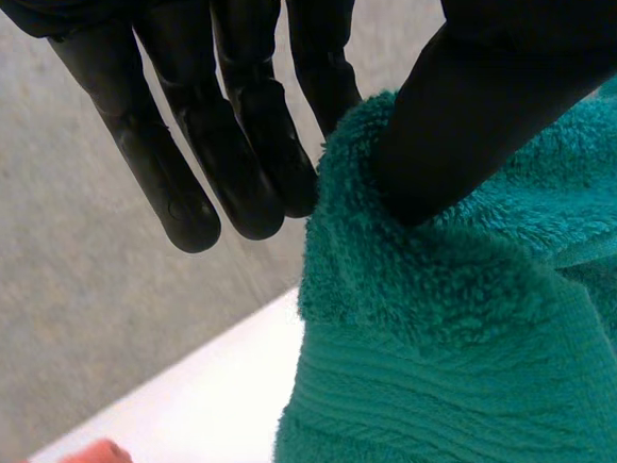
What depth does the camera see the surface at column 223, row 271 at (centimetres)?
72.8 cm.
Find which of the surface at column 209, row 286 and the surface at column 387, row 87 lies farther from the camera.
The surface at column 387, row 87.
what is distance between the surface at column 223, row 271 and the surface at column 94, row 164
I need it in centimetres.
26.6 cm.
